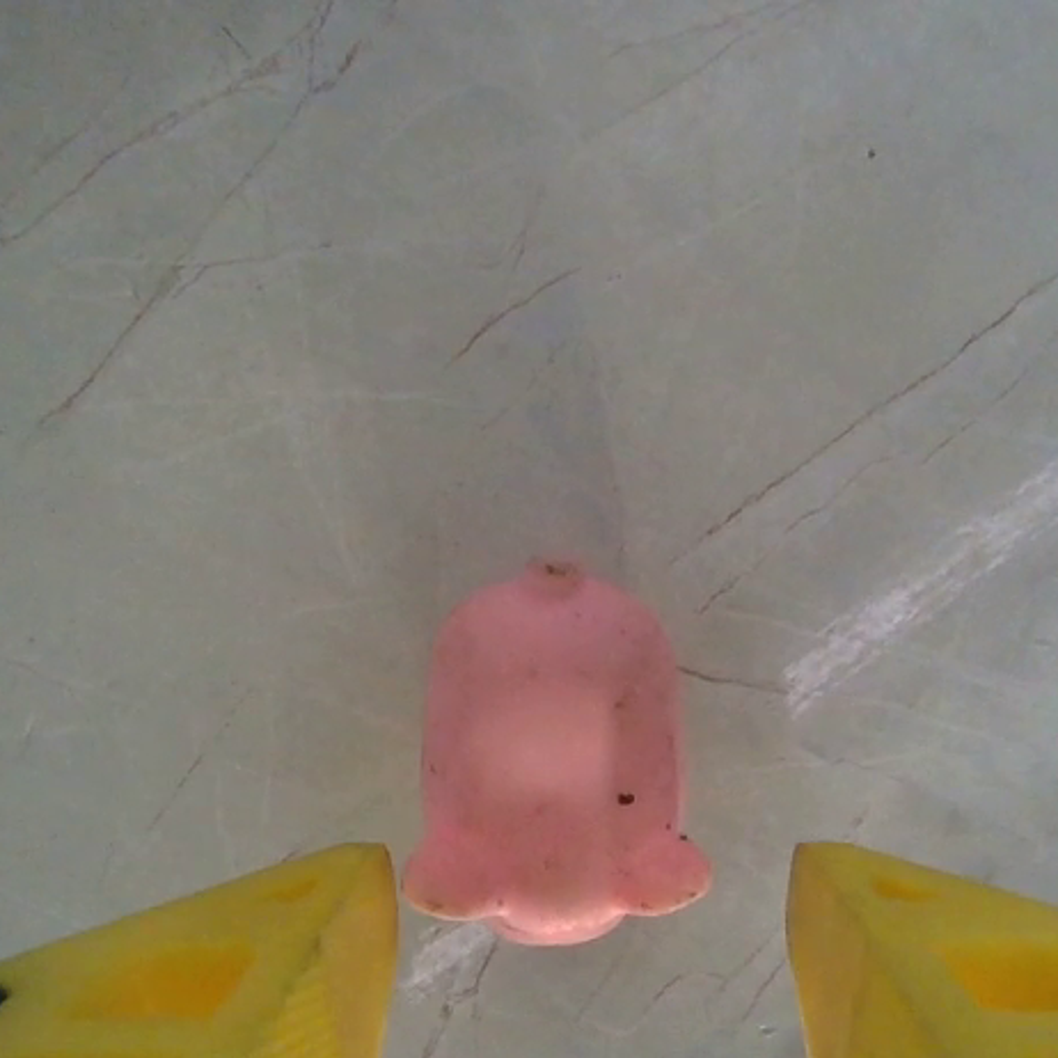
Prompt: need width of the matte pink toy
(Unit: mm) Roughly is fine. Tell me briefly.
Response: Somewhere near 29 millimeters.

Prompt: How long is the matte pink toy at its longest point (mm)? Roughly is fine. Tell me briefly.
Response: That's around 41 millimeters.

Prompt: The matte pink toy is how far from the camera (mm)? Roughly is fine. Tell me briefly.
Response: Estimated at 95 millimeters.

